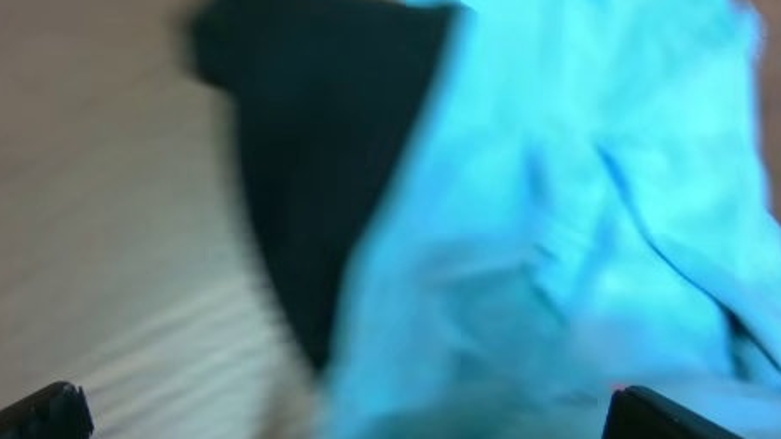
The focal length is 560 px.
**Question:** am i left of the light blue garment near (574, 240)
Return a boolean.
**Answer:** True

**Question:** Estimate how far the black garment near (319, 57) sits to the left or right of the gripper tips.
**Answer:** Left: 1.4 cm

**Question:** With 15 cm more along my pointing direction, would I still be short of the black garment near (319, 57)? Return a boolean.
**Answer:** True

**Question:** How far must the jaws travel forward to reach the level of the light blue garment near (574, 240)?
**Answer:** 14.6 cm

